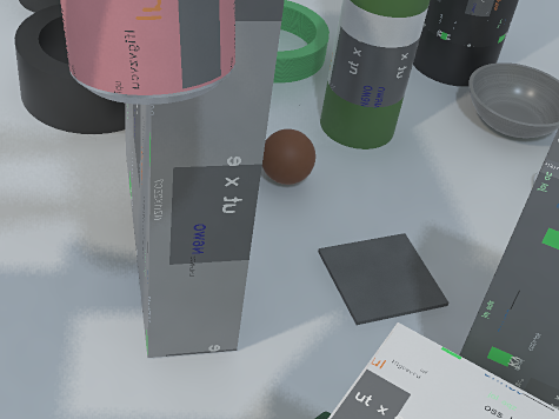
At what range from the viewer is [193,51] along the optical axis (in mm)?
248

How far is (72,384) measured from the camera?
46.8cm

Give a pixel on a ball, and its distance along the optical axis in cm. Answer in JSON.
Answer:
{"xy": [288, 157], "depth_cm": 58.7}

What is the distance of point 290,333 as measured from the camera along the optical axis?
514 millimetres

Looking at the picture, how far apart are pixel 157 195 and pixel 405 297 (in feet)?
0.68

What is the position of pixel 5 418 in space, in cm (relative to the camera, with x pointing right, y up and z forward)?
(-14.7, -11.2, 44.8)

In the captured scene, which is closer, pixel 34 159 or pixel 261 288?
pixel 261 288

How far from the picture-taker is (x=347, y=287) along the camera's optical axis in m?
0.54

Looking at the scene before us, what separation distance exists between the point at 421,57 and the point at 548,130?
134 millimetres

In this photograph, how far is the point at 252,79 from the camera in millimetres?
366

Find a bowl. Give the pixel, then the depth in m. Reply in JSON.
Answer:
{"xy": [520, 99], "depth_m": 0.721}

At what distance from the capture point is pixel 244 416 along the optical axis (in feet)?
1.53

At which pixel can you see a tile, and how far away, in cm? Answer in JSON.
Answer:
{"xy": [381, 278], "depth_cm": 55.2}

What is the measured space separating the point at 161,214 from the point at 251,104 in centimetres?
7.6

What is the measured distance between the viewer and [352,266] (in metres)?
0.56

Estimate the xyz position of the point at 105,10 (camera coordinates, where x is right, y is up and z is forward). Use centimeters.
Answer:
(-4.9, 5.6, 23.7)

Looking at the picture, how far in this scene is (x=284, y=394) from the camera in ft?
1.58

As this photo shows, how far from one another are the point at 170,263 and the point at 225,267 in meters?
0.03
